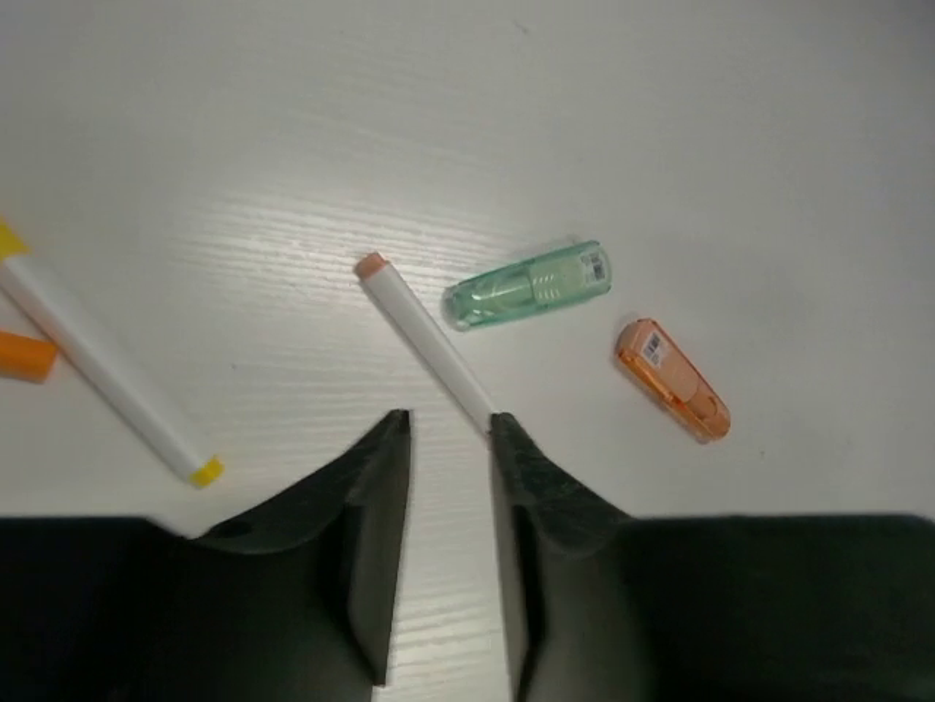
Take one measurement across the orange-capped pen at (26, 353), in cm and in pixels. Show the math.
Actual size ≈ 1.3 cm
Endpoints: (21, 379), (30, 338)
Size in pixels = √((30 - 21)² + (379 - 338)²) = 42 px
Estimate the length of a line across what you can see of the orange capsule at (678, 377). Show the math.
Actual size ≈ 2.6 cm
Endpoints: (657, 397), (693, 365)
Size in pixels = √((693 - 657)² + (397 - 365)²) = 48 px
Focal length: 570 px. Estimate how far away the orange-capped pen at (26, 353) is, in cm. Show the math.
Distance = focal length × actual size / size in pixels = 570 × 1.3 / 42 = 17.6 cm
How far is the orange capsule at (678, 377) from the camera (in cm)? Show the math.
Distance = focal length × actual size / size in pixels = 570 × 2.6 / 48 = 30.9 cm
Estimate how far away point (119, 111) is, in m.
0.196
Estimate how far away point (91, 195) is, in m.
0.190
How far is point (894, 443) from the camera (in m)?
0.410
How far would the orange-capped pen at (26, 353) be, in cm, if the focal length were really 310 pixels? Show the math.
Distance = focal length × actual size / size in pixels = 310 × 1.3 / 42 = 9.6 cm
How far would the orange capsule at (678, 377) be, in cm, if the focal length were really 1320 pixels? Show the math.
Distance = focal length × actual size / size in pixels = 1320 × 2.6 / 48 = 71.5 cm
